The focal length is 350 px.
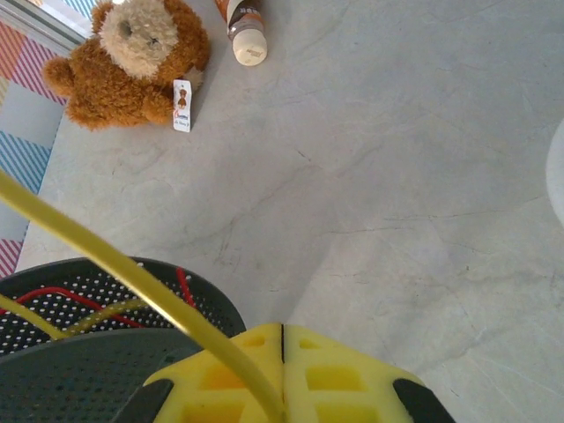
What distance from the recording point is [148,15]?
0.339 m

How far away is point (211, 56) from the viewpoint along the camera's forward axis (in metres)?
0.399

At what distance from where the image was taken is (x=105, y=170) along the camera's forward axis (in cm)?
47.3

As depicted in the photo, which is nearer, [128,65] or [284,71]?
[284,71]

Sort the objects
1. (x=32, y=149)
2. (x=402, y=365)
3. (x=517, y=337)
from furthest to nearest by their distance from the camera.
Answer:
(x=32, y=149)
(x=402, y=365)
(x=517, y=337)

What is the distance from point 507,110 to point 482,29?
0.065 metres

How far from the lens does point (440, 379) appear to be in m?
0.198

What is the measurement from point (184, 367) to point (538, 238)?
20.2cm

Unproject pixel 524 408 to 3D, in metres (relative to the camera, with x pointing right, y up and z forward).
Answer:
(0.125, -0.099, 0.174)

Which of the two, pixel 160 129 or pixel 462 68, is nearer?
pixel 462 68

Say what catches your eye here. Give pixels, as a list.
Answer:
- cable (114, 260)

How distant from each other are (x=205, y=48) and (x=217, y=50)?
0.048 feet

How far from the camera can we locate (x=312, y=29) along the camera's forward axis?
0.322 meters

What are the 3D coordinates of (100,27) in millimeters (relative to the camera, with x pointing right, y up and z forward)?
(-197, 205, 379)

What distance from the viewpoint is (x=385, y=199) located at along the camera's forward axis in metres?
0.242

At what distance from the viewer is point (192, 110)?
39.3 centimetres

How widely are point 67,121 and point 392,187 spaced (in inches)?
22.80

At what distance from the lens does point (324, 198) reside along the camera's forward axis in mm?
270
